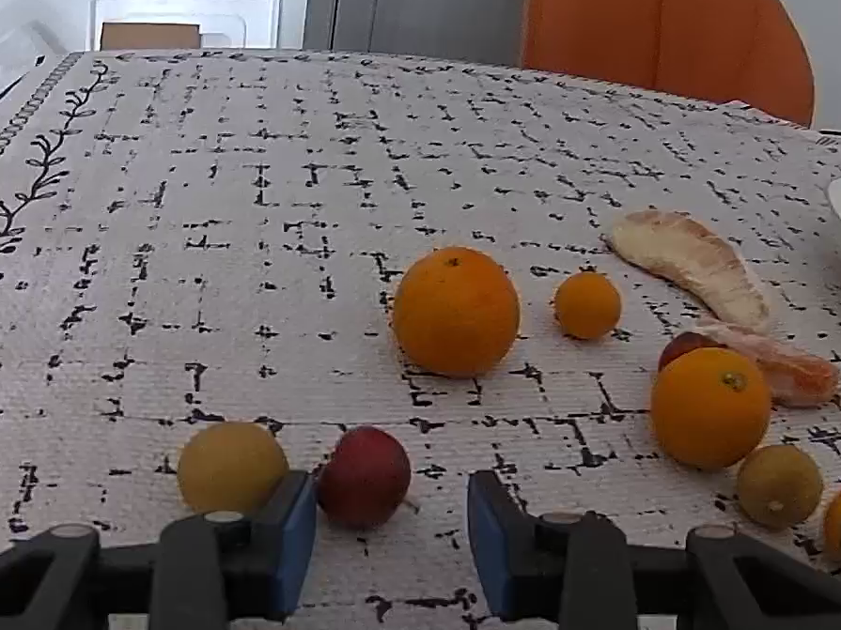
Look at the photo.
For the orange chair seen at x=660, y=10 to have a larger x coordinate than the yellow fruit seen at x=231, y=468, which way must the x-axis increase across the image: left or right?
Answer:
right
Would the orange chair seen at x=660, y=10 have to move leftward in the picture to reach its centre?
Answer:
yes
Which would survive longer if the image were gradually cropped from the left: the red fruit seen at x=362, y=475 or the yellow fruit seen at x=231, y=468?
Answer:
the red fruit
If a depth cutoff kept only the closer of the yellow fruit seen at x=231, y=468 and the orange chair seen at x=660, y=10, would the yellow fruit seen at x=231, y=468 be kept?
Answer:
yes
